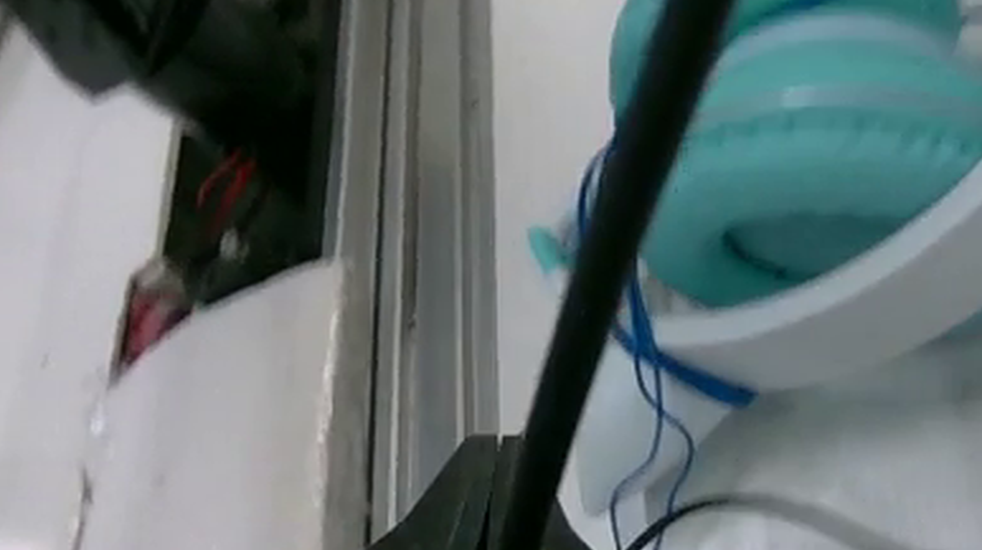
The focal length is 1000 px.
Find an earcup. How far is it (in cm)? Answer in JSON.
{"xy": [838, 125], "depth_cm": 19.3}
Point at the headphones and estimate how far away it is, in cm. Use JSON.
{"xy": [861, 193], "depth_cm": 19.3}
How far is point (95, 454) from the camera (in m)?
0.425
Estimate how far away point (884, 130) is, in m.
0.191
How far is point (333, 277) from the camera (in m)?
0.374
